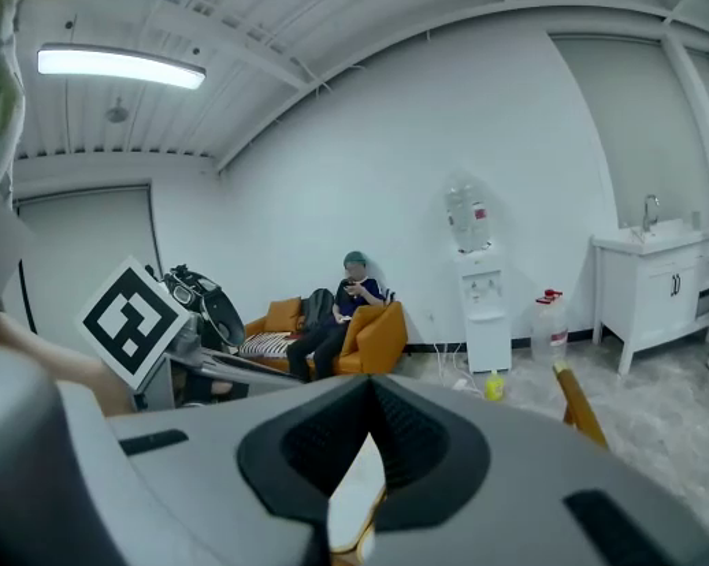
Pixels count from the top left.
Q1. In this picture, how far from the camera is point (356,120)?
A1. It's 1.51 metres away.

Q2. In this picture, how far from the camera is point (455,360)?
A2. It's 1.47 metres away.

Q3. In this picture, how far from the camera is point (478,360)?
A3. It's 1.22 metres away.

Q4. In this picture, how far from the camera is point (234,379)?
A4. It's 0.14 metres away.

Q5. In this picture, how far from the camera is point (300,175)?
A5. It's 1.93 metres away.

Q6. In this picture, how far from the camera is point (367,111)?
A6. It's 1.44 metres away.

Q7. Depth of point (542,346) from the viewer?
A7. The camera is 1.05 metres from point (542,346).

